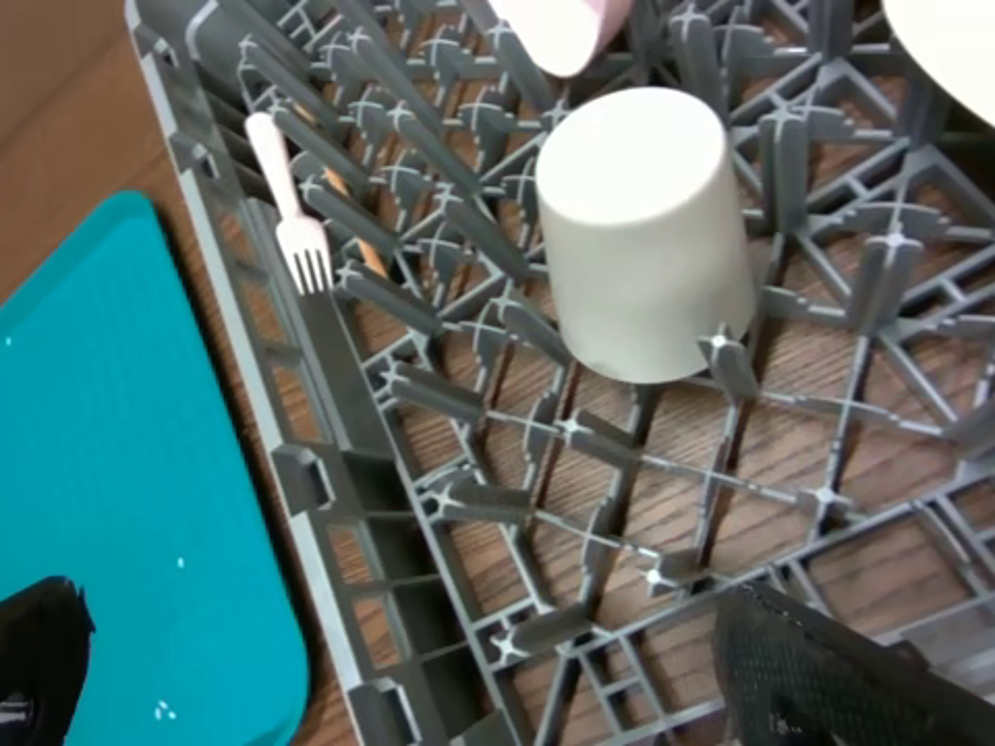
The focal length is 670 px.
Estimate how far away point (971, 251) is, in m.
0.242
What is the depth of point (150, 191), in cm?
52.3
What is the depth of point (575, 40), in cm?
29.3
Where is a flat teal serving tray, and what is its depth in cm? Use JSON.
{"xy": [98, 477], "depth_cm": 47.5}
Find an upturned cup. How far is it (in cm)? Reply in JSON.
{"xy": [637, 237], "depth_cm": 20.1}
